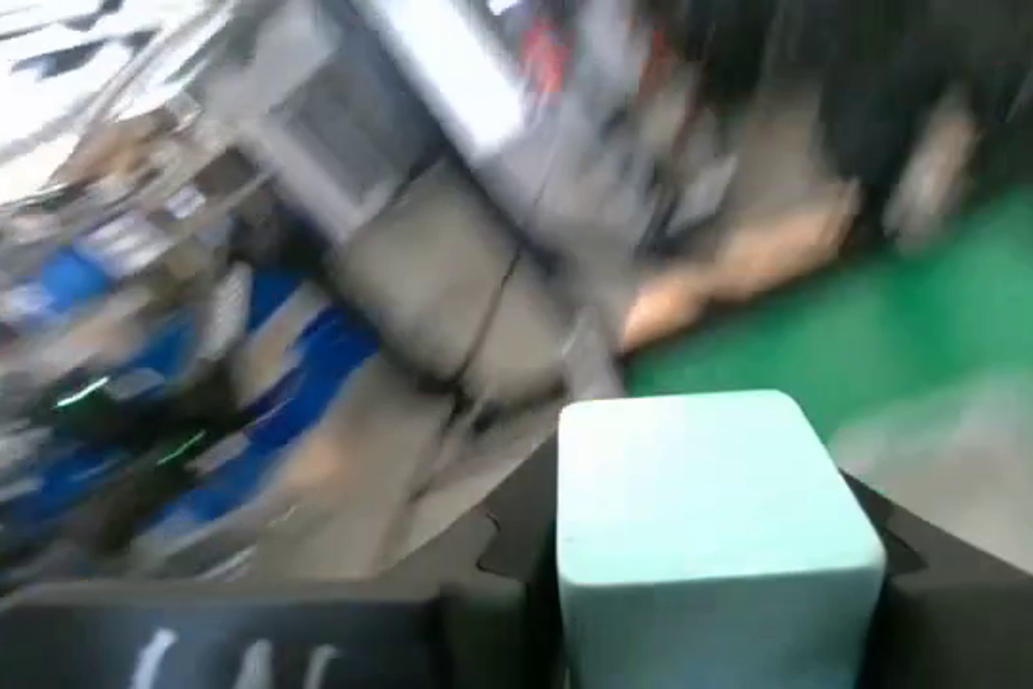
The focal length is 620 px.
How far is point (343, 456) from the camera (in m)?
3.248
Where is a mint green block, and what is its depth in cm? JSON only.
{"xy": [722, 561], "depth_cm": 6.1}
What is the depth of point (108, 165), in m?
2.882
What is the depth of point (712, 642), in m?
0.063
